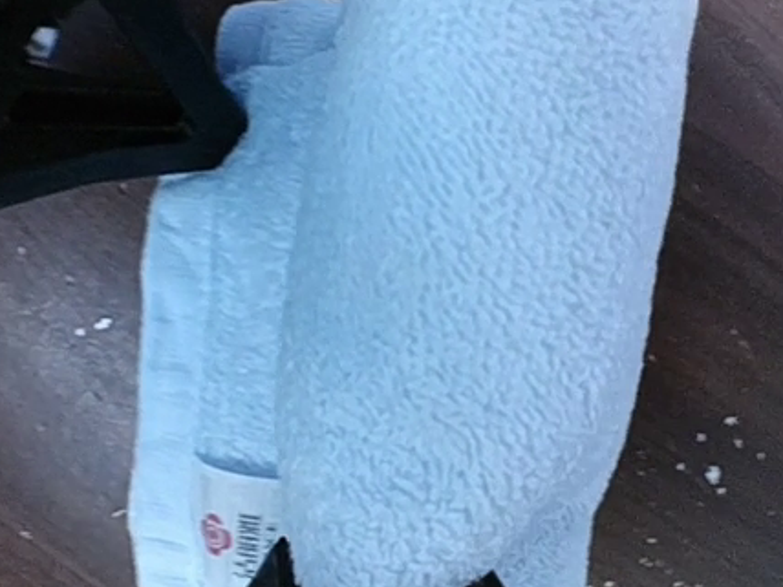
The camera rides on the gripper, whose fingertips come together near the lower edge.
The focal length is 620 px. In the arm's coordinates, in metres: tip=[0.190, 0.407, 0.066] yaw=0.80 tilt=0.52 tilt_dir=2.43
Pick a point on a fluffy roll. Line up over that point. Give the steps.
Fluffy roll: pixel (502, 169)
Spot straight below the gripper: (374, 569)
Error right in the image ~ 0.018 m
Error up in the image ~ 0.061 m
Image right, in the arm's axes = (cos(yaw), sin(yaw)) = (cos(0.80), sin(0.80)) = (0.697, 0.717)
Image up, in the arm's axes = (-sin(yaw), cos(yaw)) = (-0.717, 0.697)
Move = error right * image right + error up * image up = 0.018 * (0.697, 0.717) + 0.061 * (-0.717, 0.697) = (-0.031, 0.055) m
Goal = tip + move = (0.190, 0.407) + (-0.031, 0.055) = (0.159, 0.462) m
Distance to move = sqrt((-0.031)**2 + 0.055**2) = 0.063 m
Lined up already (within 0.02 m)? 0.063 >= 0.02, so no
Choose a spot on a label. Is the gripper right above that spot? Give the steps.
Label: pixel (229, 553)
Spot straight below the gripper: (374, 569)
Error right in the image ~ -0.033 m
Error up in the image ~ -0.012 m (measured in the arm's xy plane; from this camera angle, the point appears above the landing spot)
Image right, in the arm's axes = (cos(yaw), sin(yaw)) = (cos(0.80), sin(0.80)) = (0.697, 0.717)
Image up, in the arm's axes = (-sin(yaw), cos(yaw)) = (-0.717, 0.697)
Move = error right * image right + error up * image up = -0.033 * (0.697, 0.717) + (-0.012) * (-0.717, 0.697) = (-0.014, -0.032) m
Goal = tip + move = (0.190, 0.407) + (-0.014, -0.032) = (0.176, 0.375) m
Distance to move = sqrt((-0.014)**2 + (-0.032)**2) = 0.035 m
Lined up (within 0.02 m)? 0.035 >= 0.02, so no
